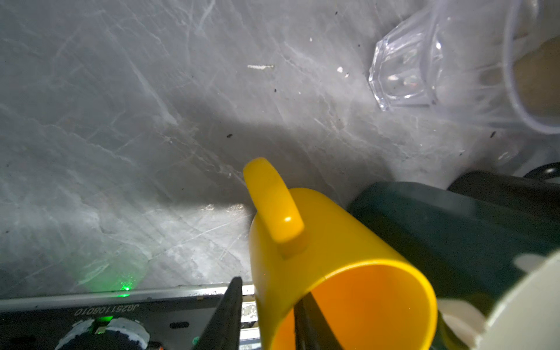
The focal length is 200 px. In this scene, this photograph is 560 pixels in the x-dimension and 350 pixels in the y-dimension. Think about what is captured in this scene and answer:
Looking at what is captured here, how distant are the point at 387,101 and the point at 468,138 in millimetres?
105

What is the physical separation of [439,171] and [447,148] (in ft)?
0.07

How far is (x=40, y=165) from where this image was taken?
0.13 m

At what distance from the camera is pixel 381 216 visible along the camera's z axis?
0.466 ft

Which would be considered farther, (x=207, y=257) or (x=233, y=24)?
(x=207, y=257)

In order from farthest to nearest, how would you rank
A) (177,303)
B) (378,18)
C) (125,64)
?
(177,303) > (378,18) > (125,64)

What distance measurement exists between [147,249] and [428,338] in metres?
0.19

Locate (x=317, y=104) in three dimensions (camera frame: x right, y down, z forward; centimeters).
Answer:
(3.9, -5.4, 15.5)

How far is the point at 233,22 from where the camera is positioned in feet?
0.43

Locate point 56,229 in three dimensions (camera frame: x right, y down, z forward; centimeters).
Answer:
(-15.7, 3.6, 14.4)

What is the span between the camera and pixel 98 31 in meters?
0.12

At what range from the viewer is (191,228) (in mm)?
162

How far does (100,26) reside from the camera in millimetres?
120

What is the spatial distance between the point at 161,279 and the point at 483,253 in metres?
0.21

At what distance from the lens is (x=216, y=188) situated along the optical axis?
157 millimetres

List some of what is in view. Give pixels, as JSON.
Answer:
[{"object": "yellow mug", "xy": [333, 257]}]

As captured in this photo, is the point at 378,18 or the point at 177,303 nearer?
the point at 378,18

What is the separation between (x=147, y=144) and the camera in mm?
140
